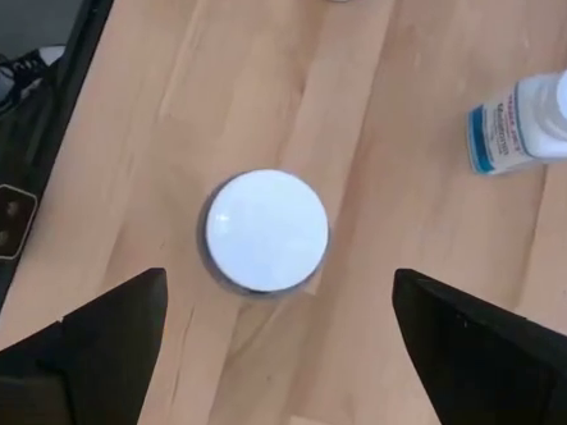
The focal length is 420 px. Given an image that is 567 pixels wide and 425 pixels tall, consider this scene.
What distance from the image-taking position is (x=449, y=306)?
0.085m

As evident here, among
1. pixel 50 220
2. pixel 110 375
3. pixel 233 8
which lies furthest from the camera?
pixel 233 8

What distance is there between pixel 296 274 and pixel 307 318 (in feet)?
0.395

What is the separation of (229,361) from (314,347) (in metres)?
0.056

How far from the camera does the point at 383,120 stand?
11.87 inches

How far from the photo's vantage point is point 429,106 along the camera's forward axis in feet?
1.009

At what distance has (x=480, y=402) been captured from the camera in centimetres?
7.7

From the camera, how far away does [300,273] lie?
166 mm

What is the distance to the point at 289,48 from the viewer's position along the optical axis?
29.9 centimetres

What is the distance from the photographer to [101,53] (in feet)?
0.919

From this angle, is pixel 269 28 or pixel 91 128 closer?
pixel 91 128

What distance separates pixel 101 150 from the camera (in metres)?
0.272

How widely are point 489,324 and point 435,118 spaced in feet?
0.846

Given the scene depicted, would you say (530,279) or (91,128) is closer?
(91,128)

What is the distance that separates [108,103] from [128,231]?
9.0 cm

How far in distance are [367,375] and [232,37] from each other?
0.823ft

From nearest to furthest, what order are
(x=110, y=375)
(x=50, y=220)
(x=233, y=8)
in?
(x=110, y=375) → (x=50, y=220) → (x=233, y=8)

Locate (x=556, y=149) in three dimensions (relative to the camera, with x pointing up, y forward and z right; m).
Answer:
(0.036, 0.247, 0.154)

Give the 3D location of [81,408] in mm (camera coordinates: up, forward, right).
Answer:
(-30, 60, -30)

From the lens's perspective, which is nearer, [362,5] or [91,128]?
[91,128]

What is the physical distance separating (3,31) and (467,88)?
1.101 m

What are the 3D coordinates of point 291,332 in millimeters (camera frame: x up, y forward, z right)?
(-79, 274, 4)

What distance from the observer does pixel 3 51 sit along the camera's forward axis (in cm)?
94.7
